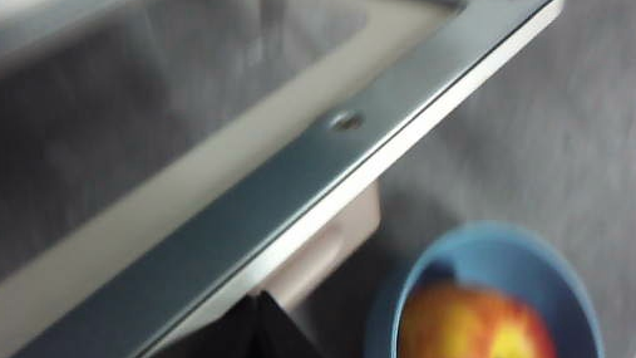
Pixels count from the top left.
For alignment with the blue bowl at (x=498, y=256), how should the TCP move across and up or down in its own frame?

4.9 inches right, 3.0 inches down

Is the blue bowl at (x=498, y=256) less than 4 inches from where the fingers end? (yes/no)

no

